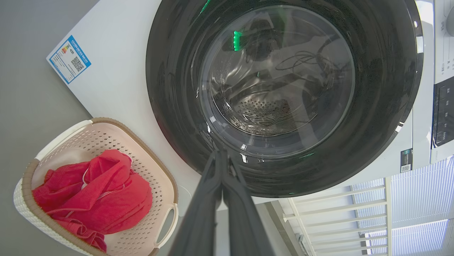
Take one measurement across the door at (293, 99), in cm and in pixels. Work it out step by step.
Actual size ≈ 46.3 cm
Edges: (149, 99), (415, 99)
Size in pixels = 415 − 149 = 266 px
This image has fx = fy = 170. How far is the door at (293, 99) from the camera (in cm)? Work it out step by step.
Distance from the camera = focal length × actual size ÷ size in pixels = 170 × 46.3 ÷ 266 = 29.6 cm
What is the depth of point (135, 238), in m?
0.39
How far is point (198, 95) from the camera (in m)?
0.36
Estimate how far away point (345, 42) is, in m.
0.28
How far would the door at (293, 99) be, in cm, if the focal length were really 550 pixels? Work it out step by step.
Distance from the camera = focal length × actual size ÷ size in pixels = 550 × 46.3 ÷ 266 = 95.7 cm
